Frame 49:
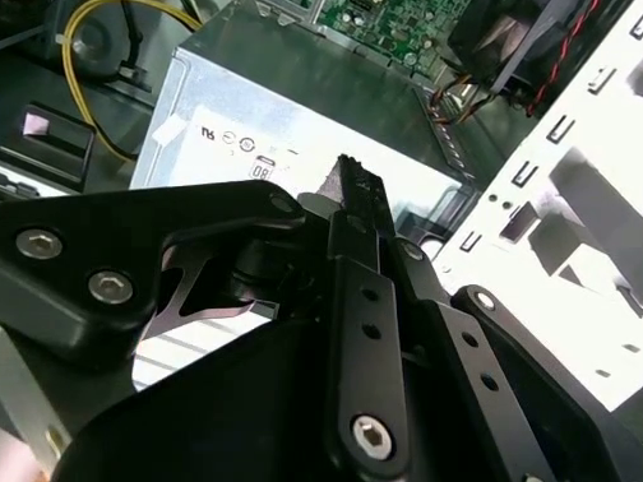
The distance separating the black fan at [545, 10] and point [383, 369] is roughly sixteen centimetres.
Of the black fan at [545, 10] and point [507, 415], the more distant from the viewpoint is the black fan at [545, 10].
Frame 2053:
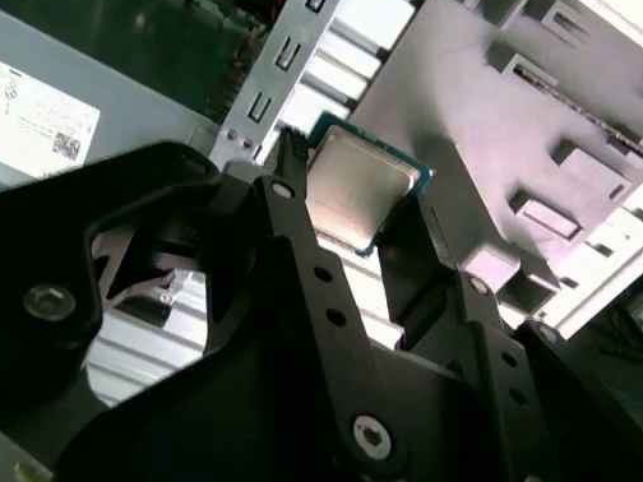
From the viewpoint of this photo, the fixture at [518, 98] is thirty-five centimetres away.
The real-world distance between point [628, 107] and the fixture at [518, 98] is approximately eight centimetres.
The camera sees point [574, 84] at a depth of thirty-four centimetres.
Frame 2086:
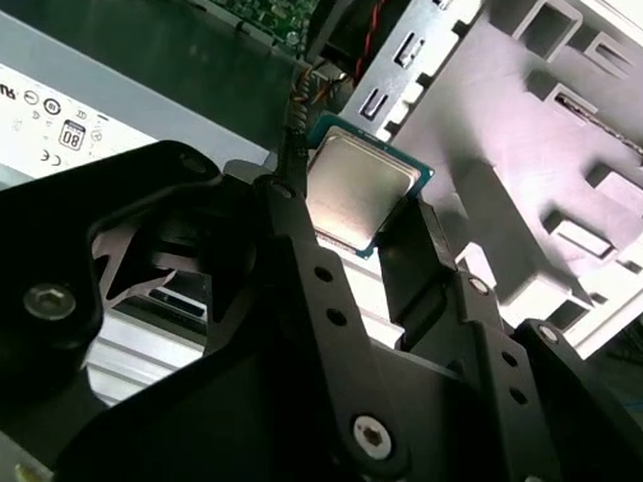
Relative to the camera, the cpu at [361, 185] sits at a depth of fifteen centimetres.
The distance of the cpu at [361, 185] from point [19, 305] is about ten centimetres.
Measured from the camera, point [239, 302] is ten centimetres away.
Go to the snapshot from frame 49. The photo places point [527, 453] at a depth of seven centimetres.
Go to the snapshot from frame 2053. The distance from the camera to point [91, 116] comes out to twenty centimetres.
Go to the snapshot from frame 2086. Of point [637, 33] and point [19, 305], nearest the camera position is point [19, 305].
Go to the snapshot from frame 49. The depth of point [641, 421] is one hundred eighty-seven centimetres.
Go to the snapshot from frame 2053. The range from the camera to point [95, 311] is seven centimetres.
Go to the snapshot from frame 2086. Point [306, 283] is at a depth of nine centimetres.
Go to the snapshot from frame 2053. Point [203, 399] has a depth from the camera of seven centimetres.
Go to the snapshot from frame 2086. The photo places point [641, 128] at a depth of thirty-six centimetres.
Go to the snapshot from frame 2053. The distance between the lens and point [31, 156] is twenty-one centimetres.
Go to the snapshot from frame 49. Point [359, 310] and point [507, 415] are three centimetres apart.
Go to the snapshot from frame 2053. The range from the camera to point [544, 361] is eleven centimetres.
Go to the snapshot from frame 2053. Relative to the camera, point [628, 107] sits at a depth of thirty-five centimetres.
